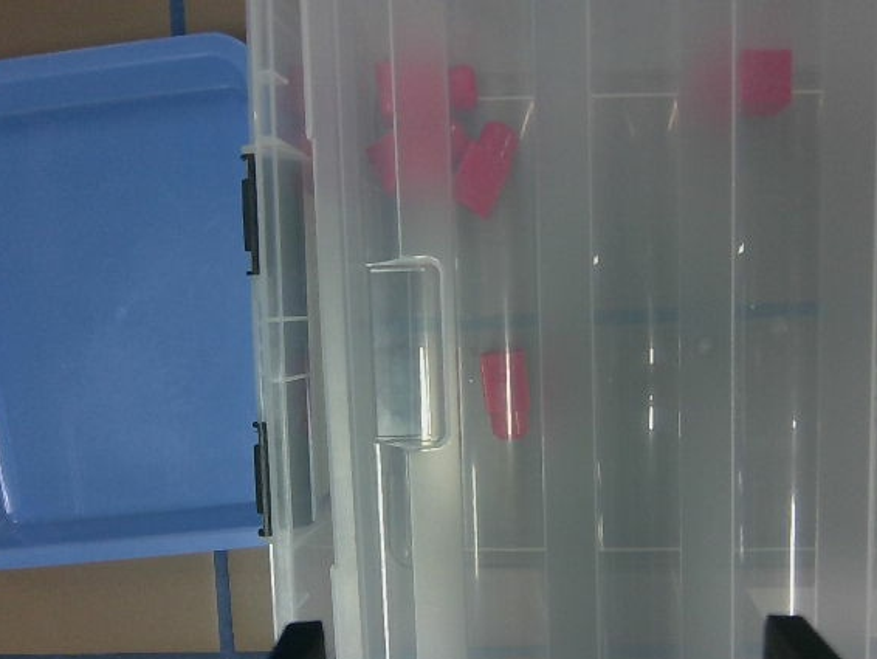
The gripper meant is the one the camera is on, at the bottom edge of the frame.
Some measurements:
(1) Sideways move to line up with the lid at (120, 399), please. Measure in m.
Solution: 0.268 m left
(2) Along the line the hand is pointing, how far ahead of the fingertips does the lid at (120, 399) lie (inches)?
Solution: 13.3 in
